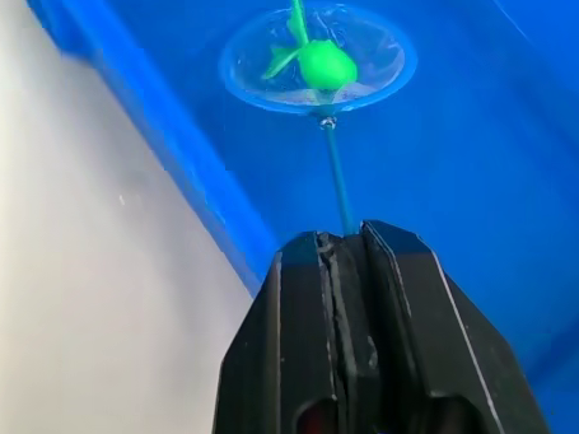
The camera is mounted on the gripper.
The depth at the point at 265,49 is 19.0 centimeters.
Seen from the camera, the point at 241,55 lies at a depth of 18.9 centimeters.
In this image, the depth of the point at 481,45 is roughly 23.4 centimeters.
Of the point at 322,275 and the point at 73,88, the camera is closer to the point at 322,275.
The point at 238,201 is at a depth of 12.9 centimeters.
